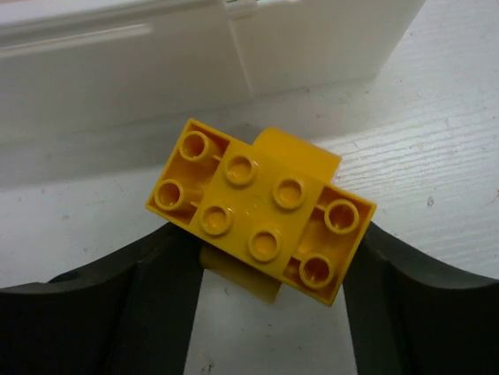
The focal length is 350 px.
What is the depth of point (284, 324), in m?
0.158
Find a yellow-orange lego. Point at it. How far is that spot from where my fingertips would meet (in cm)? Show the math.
Where the fingertips would meet: at (272, 210), depth ≈ 14.9 cm
Yellow-orange lego: at (261, 200), depth ≈ 10.1 cm
Ahead = object depth − fingertip depth = 10.1 − 14.9 = -4.8 cm
Right of the fingertips ≈ -0.1 cm
Down from the fingertips ≈ -0.9 cm
Total distance = √(ahead² + right² + down²) = √((-4.8)² + (-0.1)² + (-0.9)²) = 4.9 cm
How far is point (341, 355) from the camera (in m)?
0.152
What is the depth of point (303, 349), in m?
0.154
